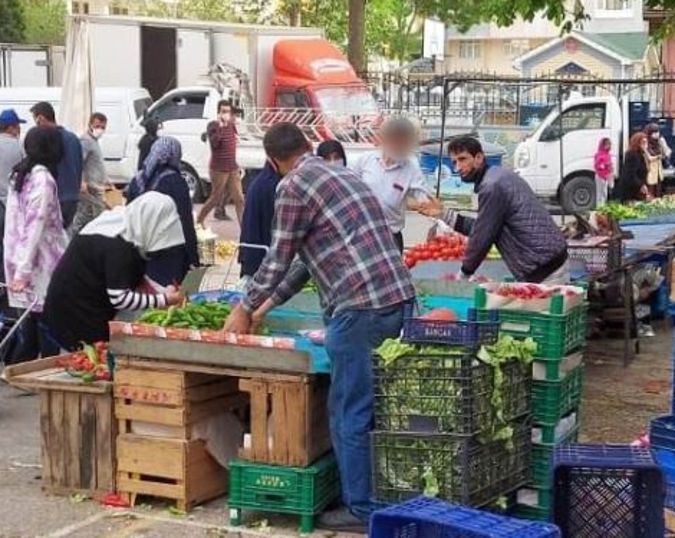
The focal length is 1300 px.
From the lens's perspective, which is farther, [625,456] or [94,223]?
[94,223]

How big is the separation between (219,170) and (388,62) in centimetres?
4192

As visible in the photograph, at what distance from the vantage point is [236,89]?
2664cm

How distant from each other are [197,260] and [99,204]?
5.17m

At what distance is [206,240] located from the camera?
1312 centimetres

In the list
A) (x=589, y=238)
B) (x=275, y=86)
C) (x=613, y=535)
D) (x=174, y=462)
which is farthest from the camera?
(x=275, y=86)

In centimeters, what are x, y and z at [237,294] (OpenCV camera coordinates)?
(-63, 16, 821)

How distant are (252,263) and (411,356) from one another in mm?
3914

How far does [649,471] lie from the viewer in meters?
5.79

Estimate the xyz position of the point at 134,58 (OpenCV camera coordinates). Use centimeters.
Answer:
(-433, -451, 2742)

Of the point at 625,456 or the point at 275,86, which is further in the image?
the point at 275,86

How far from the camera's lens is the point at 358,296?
6392 mm

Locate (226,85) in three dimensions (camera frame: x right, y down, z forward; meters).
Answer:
(-2.29, -3.79, 26.61)

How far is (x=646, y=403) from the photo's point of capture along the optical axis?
31.5 ft

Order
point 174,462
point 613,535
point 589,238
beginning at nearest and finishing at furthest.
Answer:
point 613,535 < point 174,462 < point 589,238

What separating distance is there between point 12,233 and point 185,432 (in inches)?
120

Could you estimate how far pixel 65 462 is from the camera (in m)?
7.22

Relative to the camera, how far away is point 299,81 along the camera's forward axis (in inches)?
1063

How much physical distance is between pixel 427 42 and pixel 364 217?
28696mm

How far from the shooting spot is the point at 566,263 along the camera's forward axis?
9.19m

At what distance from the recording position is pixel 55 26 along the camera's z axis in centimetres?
4517

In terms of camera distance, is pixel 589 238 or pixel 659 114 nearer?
pixel 589 238

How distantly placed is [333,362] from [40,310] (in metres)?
3.42
